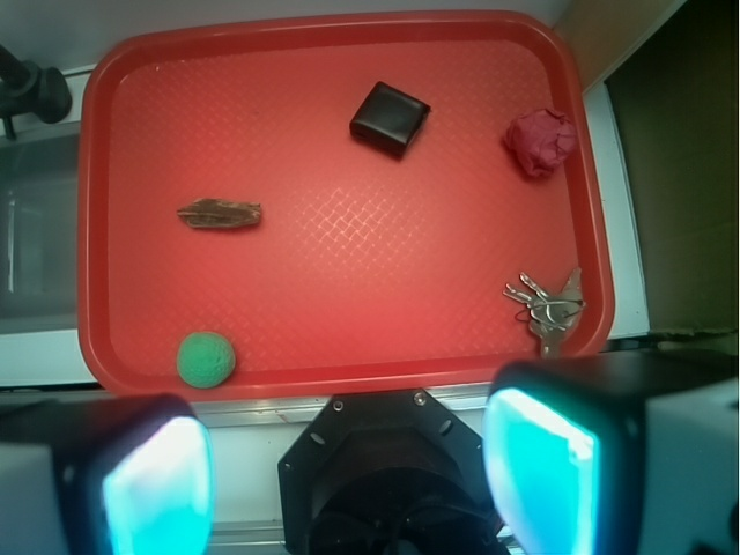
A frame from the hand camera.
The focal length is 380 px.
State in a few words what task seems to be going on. Picking small objects from a tray
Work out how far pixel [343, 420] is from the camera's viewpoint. Approximately 264 millimeters.
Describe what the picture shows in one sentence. A red tray seen from above holds a black block, a crumpled reddish wad, a brown wood-like piece, a green ball and a bunch of silver keys, with gripper parts at the bottom edge.
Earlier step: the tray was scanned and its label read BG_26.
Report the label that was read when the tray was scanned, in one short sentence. The tray's label read BG_26.
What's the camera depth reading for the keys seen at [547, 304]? Approximately 291 millimeters.
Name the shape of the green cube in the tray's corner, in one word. Ball
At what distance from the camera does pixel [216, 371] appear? Approximately 269 millimeters.
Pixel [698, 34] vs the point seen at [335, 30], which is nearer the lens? Pixel [698, 34].
